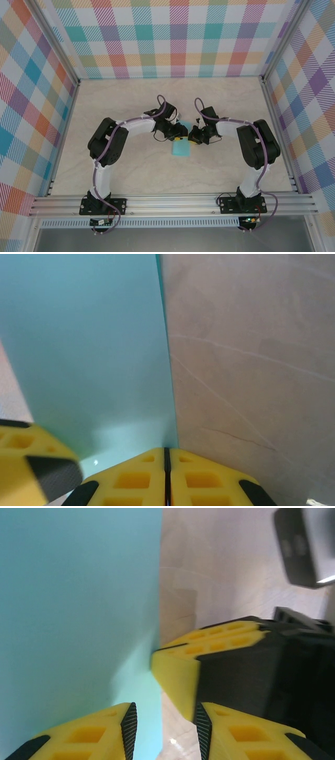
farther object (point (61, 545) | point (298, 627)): point (298, 627)
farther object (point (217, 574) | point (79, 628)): point (217, 574)
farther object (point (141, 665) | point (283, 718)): point (141, 665)
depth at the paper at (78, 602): 88 millimeters
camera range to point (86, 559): 85 millimeters
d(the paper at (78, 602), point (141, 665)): 54 millimeters
